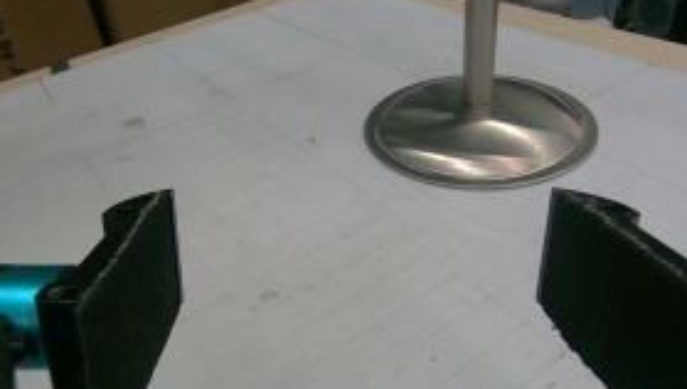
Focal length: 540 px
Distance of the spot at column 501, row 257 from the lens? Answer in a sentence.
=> Relative to the camera, the spot at column 501, row 257 sits at a depth of 26.6 cm.
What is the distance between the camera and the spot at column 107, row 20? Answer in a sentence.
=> From the viewpoint of this photo, the spot at column 107, row 20 is 158.6 cm away.
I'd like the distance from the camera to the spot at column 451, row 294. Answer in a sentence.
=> The depth of the spot at column 451, row 294 is 24.9 cm.
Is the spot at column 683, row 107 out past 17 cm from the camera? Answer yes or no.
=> yes
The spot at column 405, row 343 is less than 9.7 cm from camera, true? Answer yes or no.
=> no
